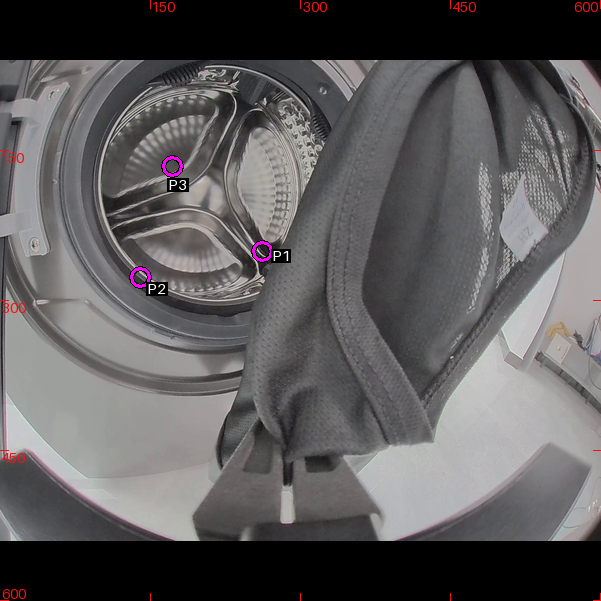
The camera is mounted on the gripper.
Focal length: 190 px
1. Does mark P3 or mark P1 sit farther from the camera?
Mark P1
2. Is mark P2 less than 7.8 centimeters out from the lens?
No
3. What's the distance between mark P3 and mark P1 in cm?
30.2 centimeters
